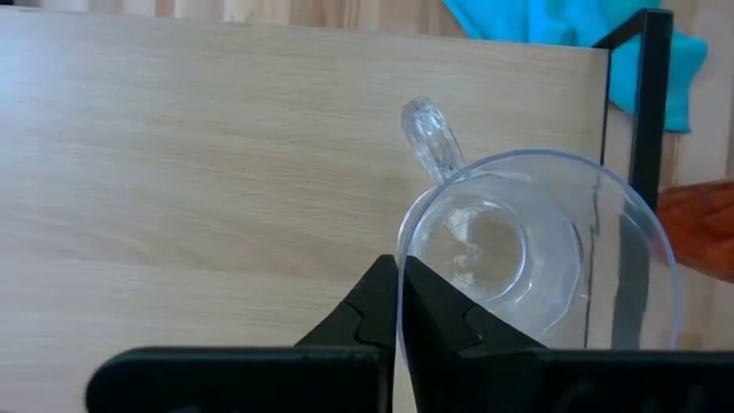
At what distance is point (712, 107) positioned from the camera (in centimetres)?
32.3

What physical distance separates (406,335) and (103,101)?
189 mm

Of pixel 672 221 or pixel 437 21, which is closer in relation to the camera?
pixel 672 221

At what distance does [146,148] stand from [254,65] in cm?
6.7

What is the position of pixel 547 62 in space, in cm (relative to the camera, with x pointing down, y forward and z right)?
(-7.2, 18.0, 8.7)

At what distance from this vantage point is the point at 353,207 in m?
0.181

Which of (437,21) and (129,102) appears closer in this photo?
(129,102)

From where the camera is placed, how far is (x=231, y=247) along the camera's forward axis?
182 millimetres

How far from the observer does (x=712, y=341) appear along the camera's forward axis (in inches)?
12.76

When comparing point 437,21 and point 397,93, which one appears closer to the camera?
point 397,93

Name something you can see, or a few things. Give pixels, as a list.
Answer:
- handle (430, 135)
- small clear glass (539, 252)

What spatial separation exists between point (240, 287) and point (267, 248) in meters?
0.024

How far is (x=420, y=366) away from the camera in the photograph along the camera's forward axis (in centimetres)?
8.1

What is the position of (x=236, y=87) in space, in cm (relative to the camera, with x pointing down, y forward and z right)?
(-6.0, 18.2, -6.5)

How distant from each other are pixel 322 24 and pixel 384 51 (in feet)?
0.583

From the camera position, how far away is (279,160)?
0.182 meters

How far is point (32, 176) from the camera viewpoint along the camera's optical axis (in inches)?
7.21

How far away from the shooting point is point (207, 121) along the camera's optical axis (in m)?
0.182
